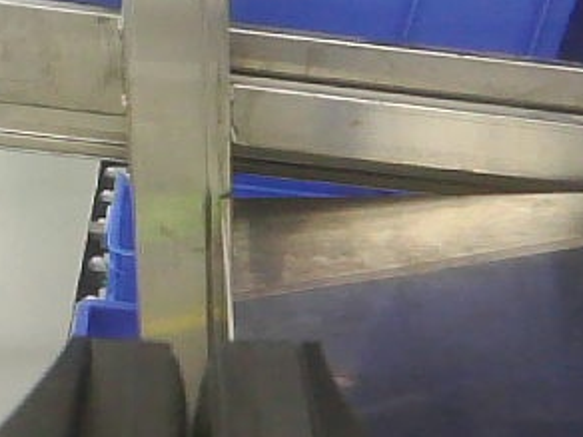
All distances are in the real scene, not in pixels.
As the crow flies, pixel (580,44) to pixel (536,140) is 16.8cm.
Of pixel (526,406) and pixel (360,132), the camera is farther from pixel (360,132).
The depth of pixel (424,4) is 71.2cm.
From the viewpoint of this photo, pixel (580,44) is 78.0cm away.
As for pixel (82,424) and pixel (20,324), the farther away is pixel (20,324).
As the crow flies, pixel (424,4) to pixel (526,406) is 38.5cm.
